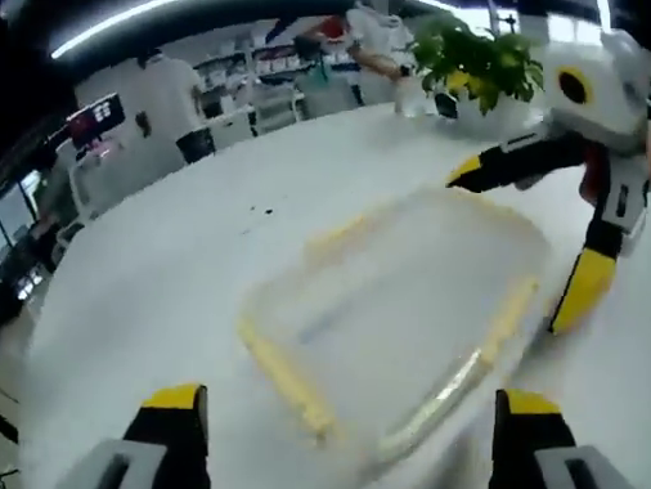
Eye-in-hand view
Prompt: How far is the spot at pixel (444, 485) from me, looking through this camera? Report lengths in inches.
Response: Approx. 3.6in

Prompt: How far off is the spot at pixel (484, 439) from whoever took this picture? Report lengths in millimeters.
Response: Approx. 106mm

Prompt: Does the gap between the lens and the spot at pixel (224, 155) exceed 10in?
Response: Yes

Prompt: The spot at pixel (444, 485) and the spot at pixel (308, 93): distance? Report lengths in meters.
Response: Approx. 3.260m

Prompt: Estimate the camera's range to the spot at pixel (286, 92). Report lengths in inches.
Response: Approx. 108.0in

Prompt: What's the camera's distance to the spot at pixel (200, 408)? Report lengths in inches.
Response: Approx. 3.2in

